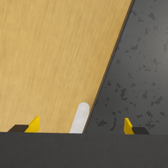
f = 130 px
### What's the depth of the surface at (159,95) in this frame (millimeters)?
About 188 millimeters.

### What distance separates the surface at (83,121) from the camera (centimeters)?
About 71.7 centimeters.

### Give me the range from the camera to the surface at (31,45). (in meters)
About 0.962 meters.

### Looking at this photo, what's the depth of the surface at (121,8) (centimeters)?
About 85.8 centimeters.

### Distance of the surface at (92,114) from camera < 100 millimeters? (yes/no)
No.

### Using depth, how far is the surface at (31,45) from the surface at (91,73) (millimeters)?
About 491 millimeters.

